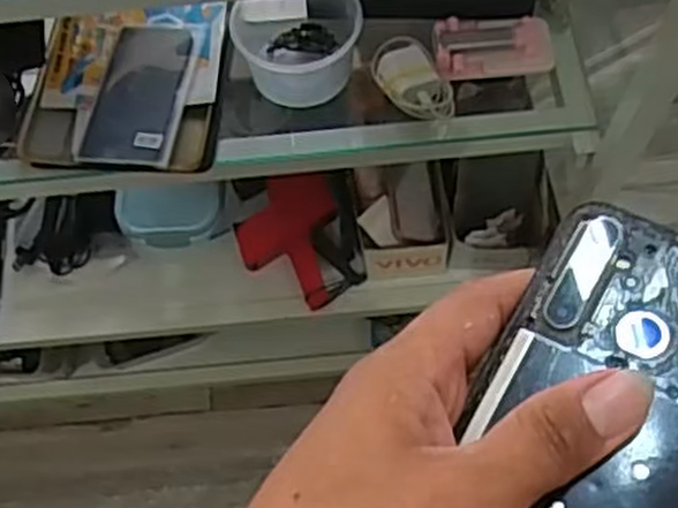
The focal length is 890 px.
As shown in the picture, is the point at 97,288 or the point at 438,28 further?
the point at 97,288

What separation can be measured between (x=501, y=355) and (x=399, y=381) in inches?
1.65

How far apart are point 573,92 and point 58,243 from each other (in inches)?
24.60

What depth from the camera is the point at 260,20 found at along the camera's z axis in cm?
88.7

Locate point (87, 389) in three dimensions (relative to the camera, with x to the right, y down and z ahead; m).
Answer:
(-0.368, 0.199, 1.293)

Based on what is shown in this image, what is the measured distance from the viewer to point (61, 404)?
52.41 inches

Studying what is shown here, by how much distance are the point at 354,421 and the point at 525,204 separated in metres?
0.803

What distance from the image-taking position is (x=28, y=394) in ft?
4.184

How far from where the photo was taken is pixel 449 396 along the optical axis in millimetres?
253

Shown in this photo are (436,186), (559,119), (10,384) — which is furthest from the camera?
(10,384)

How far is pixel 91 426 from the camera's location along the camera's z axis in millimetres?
1324

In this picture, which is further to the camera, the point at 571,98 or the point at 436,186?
the point at 436,186

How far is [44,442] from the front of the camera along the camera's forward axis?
4.281ft

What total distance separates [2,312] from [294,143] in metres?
0.464

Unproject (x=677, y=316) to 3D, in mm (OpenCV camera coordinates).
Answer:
(101, 19, 266)

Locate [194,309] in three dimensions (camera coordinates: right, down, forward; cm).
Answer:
(-17.4, 6.6, 106.4)

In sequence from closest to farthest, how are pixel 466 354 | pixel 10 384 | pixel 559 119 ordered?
pixel 466 354
pixel 559 119
pixel 10 384

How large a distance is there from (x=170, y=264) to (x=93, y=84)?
28.5 centimetres

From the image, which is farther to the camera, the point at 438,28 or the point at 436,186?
the point at 436,186

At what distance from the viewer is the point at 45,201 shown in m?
1.107

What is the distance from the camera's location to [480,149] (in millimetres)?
842

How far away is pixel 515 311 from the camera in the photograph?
10.84 inches

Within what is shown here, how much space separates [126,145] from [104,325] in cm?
35.3
